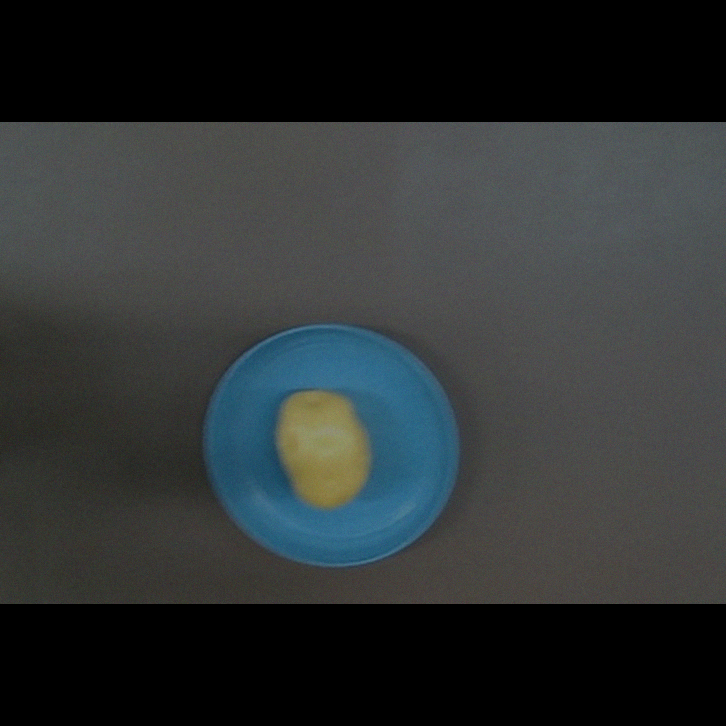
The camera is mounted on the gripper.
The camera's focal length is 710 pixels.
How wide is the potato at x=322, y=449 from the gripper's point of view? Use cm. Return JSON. {"answer_cm": 6.7}
